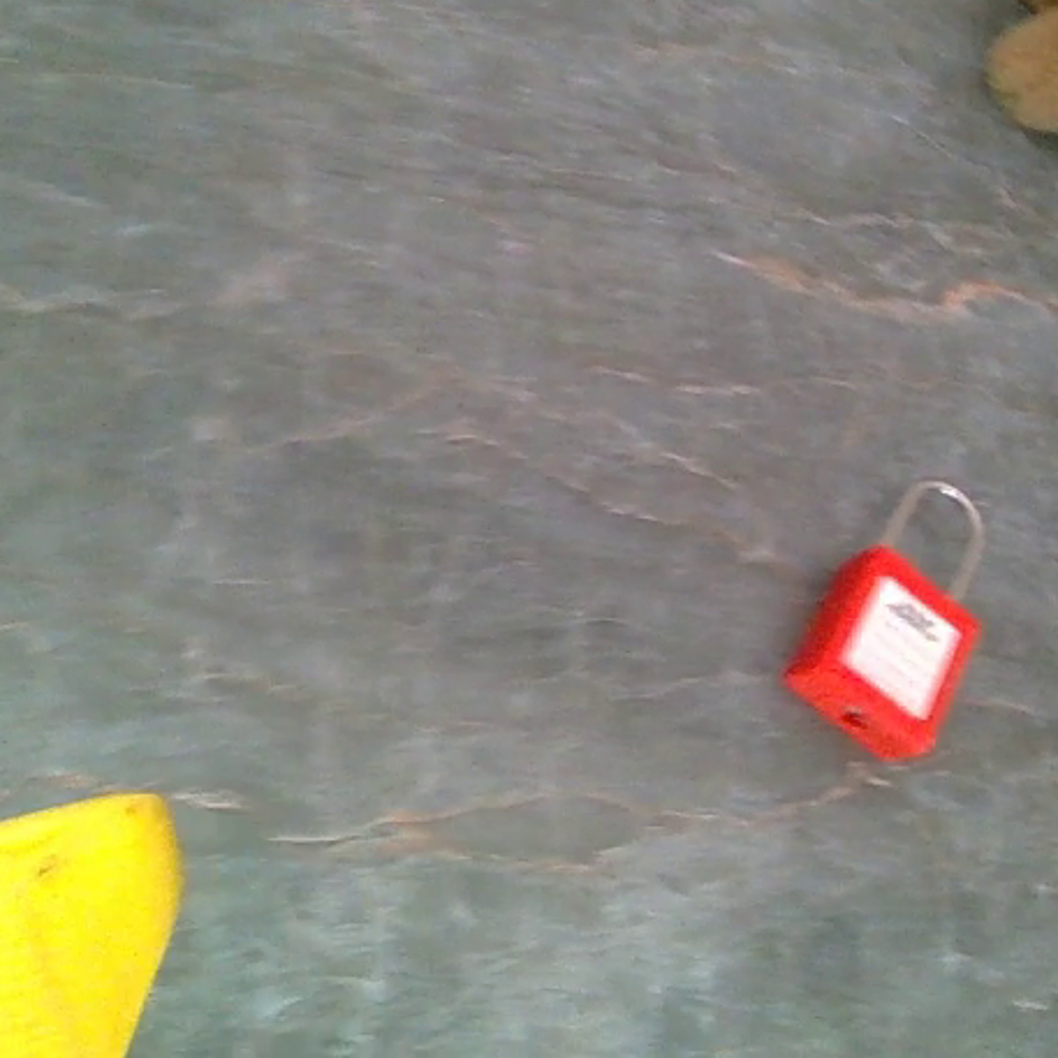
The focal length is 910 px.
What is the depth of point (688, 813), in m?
0.23
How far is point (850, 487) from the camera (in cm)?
28.6
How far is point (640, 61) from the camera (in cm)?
31.9
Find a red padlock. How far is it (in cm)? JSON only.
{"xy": [890, 640], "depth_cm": 24.6}
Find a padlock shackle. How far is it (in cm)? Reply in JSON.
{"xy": [922, 489], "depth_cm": 29.0}
